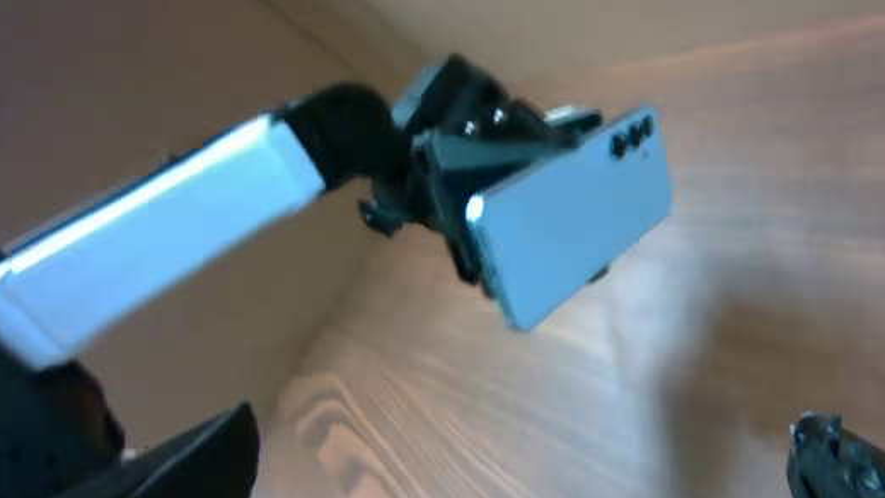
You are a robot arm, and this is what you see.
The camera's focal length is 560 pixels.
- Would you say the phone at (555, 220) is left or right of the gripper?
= right
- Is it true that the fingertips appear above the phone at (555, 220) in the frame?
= no
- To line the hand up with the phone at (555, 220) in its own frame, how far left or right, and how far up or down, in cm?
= right by 1.4, down by 3.6
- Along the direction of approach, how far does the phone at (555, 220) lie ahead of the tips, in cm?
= 18.1
